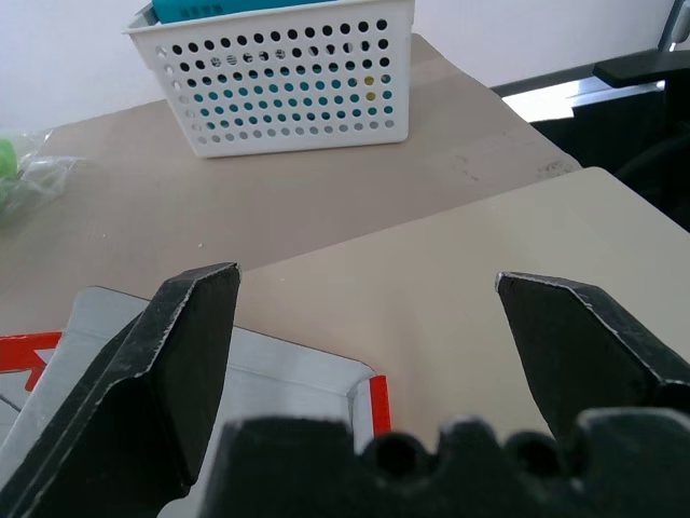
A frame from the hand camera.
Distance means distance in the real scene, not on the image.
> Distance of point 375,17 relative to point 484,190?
166 mm
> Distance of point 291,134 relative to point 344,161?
57 mm
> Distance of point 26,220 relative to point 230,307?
424 mm
